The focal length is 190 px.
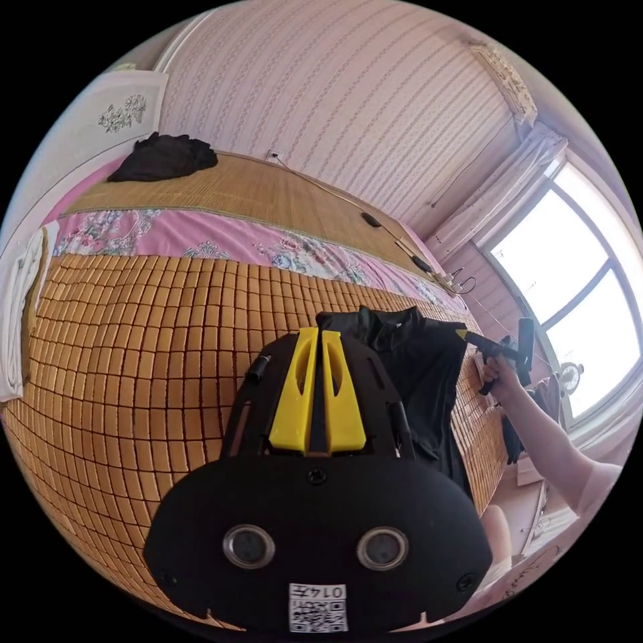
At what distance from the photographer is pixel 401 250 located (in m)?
0.990

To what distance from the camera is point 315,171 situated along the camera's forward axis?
109.7 cm

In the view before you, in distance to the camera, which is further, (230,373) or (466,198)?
(466,198)

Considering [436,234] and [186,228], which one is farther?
[436,234]

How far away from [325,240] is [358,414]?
2.151ft

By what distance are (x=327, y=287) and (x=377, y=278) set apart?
0.248 metres

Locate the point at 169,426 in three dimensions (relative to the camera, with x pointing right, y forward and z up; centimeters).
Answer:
(-20.5, 17.8, -12.9)

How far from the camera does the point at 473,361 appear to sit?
0.745 m

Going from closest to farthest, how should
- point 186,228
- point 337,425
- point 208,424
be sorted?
point 337,425 → point 208,424 → point 186,228

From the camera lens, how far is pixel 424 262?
1034 mm

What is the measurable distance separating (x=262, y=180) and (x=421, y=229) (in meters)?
1.741

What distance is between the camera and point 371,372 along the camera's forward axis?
88mm

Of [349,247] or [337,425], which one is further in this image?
[349,247]

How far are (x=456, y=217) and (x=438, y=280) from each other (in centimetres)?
109.9

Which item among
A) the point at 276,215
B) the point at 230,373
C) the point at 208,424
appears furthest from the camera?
the point at 276,215

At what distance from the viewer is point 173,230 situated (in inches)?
13.23

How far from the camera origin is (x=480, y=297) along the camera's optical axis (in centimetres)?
147.5

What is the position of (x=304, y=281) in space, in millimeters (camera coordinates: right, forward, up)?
(-48, 449, 116)

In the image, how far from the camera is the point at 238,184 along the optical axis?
1.928ft

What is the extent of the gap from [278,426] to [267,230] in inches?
22.25

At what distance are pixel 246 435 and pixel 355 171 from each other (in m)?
1.678

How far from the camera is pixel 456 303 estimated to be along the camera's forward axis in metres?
1.055

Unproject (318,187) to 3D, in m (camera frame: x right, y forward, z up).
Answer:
(-0.035, 0.974, 0.878)
